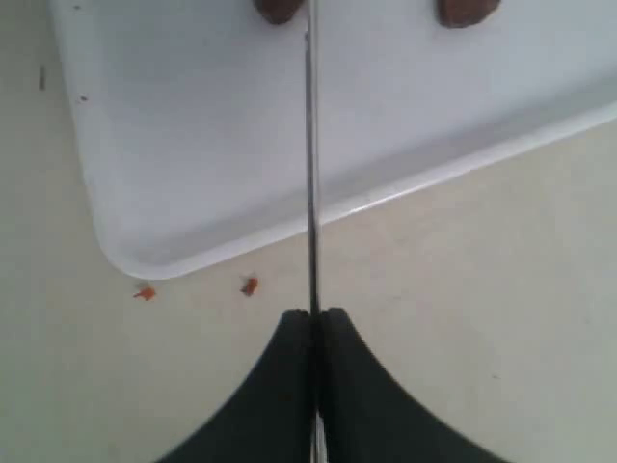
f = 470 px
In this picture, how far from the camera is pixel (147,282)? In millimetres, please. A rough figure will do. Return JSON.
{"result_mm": 211}
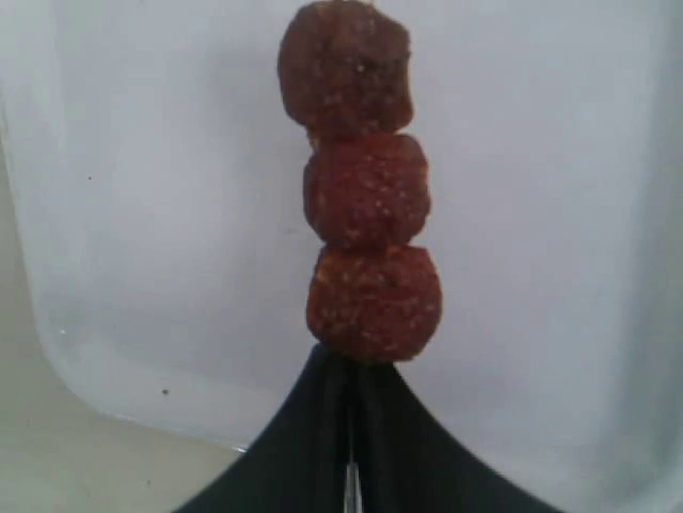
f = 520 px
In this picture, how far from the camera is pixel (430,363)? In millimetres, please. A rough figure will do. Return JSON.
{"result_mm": 138}
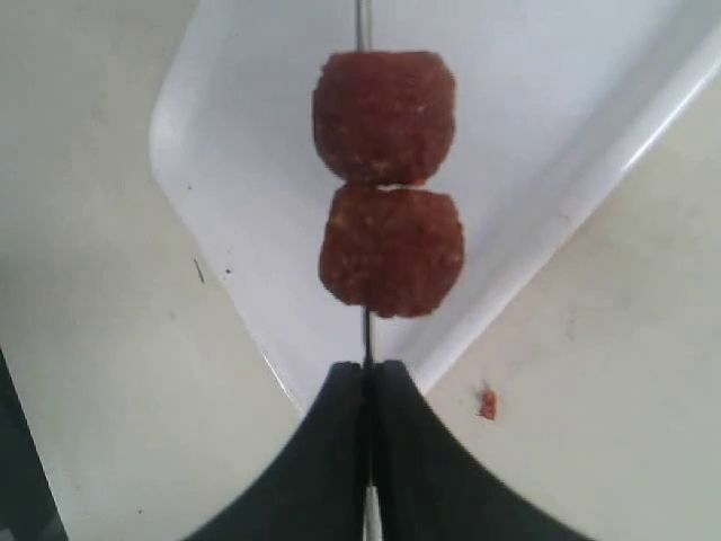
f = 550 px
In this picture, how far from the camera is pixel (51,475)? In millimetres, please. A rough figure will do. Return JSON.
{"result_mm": 358}
